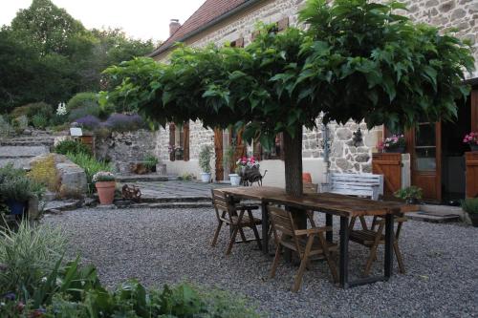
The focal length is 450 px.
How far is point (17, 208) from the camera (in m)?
5.371
